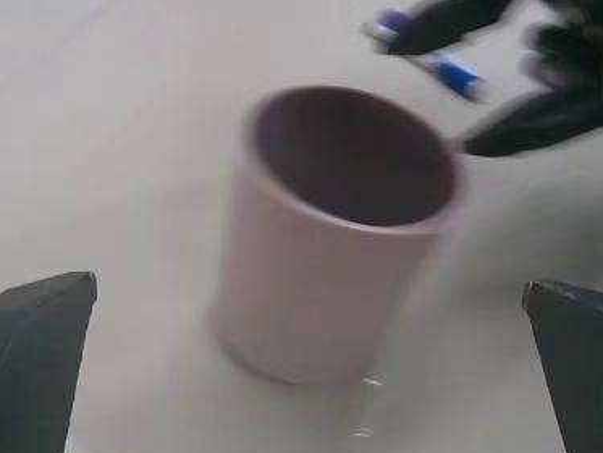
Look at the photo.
distance camera the spot at pixel 68,13
Measure in millimeters. Use a full sentence. The camera depth at the spot at pixel 68,13 is 433 mm.
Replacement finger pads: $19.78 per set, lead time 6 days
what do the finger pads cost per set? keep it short $19.78 per set
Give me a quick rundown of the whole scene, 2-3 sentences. A pinkish cup with a dark interior stands on a pale, slightly shiny surface. Dark gripper jaws show at the lower left and right edges. At the upper right, black finger-like parts reach in near a pen or marker with purple and blue parts.
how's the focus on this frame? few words Blurry and soft throughout
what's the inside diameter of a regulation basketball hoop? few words 18 inches (about 46 cm)
Depth check: is the spot at pixel 277,319 in front of the mug located at 335,232 from the camera's point of view? Answer yes or no. no
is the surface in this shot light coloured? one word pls Yes
Are the camera and the spot at pixel 316,350 separated by more than 100 mm? Answer yes or no. yes
